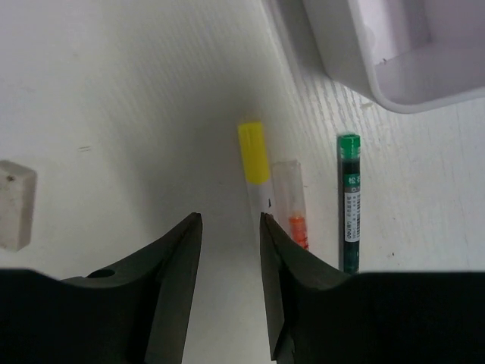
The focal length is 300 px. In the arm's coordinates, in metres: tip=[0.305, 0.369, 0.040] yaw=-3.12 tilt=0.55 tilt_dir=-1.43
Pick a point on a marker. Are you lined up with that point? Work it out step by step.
Marker: pixel (258, 182)
Going straight down, the gripper lands at: (234, 202)
Gap right in the image: about 0.013 m
Gap up in the image: about 0.013 m
Image right, in the arm's axes = (cos(yaw), sin(yaw)) = (cos(-3.12), sin(-3.12)) = (-1.000, -0.022)
Image up, in the arm's axes = (-sin(yaw), cos(yaw)) = (0.022, -1.000)
Move = gap right * image right + gap up * image up = 0.013 * (-1.000, -0.022) + 0.013 * (0.022, -1.000) = (-0.013, -0.013) m
New position = tip + move = (0.305, 0.369) + (-0.013, -0.013) = (0.292, 0.356) m
Length of the move = sqrt((-0.013)^2 + (-0.013)^2) = 0.018 m
Lined up (within 0.02 m)? 0.018 < 0.02, so yes
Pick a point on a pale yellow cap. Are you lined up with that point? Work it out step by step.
Pale yellow cap: pixel (251, 134)
Going straight down, the gripper lands at: (234, 202)
Gap right in the image: about 0.010 m
Gap up in the image: about 0.040 m
Image right, in the arm's axes = (cos(yaw), sin(yaw)) = (cos(-3.12), sin(-3.12)) = (-1.000, -0.022)
Image up, in the arm's axes = (-sin(yaw), cos(yaw)) = (0.022, -1.000)
Move = gap right * image right + gap up * image up = 0.010 * (-1.000, -0.022) + 0.040 * (0.022, -1.000) = (-0.009, -0.040) m
New position = tip + move = (0.305, 0.369) + (-0.009, -0.040) = (0.296, 0.329) m
Length of the move = sqrt((-0.009)^2 + (-0.040)^2) = 0.041 m
Lined up (within 0.02 m)? 0.041 >= 0.02, so no
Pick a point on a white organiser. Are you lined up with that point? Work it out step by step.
White organiser: pixel (423, 66)
Going straight down, the gripper lands at: (234, 202)
Gap right in the image: about 0.070 m
Gap up in the image: about 0.071 m
Image right, in the arm's axes = (cos(yaw), sin(yaw)) = (cos(-3.12), sin(-3.12)) = (-1.000, -0.022)
Image up, in the arm's axes = (-sin(yaw), cos(yaw)) = (0.022, -1.000)
Move = gap right * image right + gap up * image up = 0.070 * (-1.000, -0.022) + 0.071 * (0.022, -1.000) = (-0.068, -0.073) m
New position = tip + move = (0.305, 0.369) + (-0.068, -0.073) = (0.237, 0.296) m
Length of the move = sqrt((-0.068)^2 + (-0.073)^2) = 0.100 m
Lined up (within 0.02 m)? 0.100 >= 0.02, so no
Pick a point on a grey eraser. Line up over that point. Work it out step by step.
Grey eraser: pixel (17, 178)
Going straight down, the gripper lands at: (234, 202)
Gap right in the image: about -0.121 m
Gap up in the image: about 0.015 m
Image right, in the arm's axes = (cos(yaw), sin(yaw)) = (cos(-3.12), sin(-3.12)) = (-1.000, -0.022)
Image up, in the arm's axes = (-sin(yaw), cos(yaw)) = (0.022, -1.000)
Move = gap right * image right + gap up * image up = -0.121 * (-1.000, -0.022) + 0.015 * (0.022, -1.000) = (0.121, -0.012) m
New position = tip + move = (0.305, 0.369) + (0.121, -0.012) = (0.426, 0.357) m
Length of the move = sqrt(0.121^2 + (-0.012)^2) = 0.122 m
Lined up before moving (within 0.02 m)? 0.122 >= 0.02, so no
